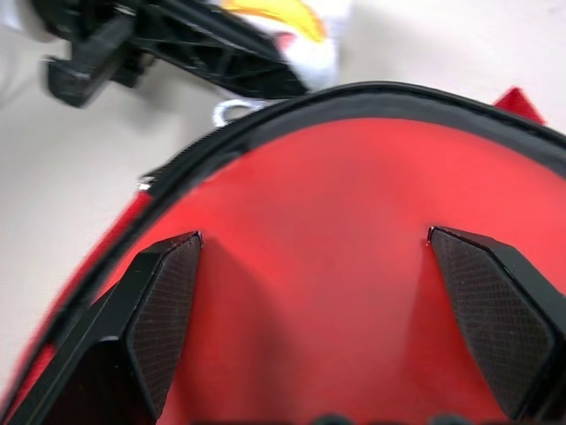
The spot at (539,401) lies at roughly 6 cm from the camera.
The depth of the spot at (217,40) is 13 cm.
The spot at (177,394) lies at a distance from the spot at (379,114) of about 11 cm.
Compared with the spot at (177,394), the spot at (379,114) is farther from the lens by 5 cm.
Along the camera's viewing axis, the spot at (302,77) is 14 cm out.
The spot at (374,105) lies at roughly 13 cm from the camera.
The spot at (290,87) lies at roughly 14 cm from the camera.
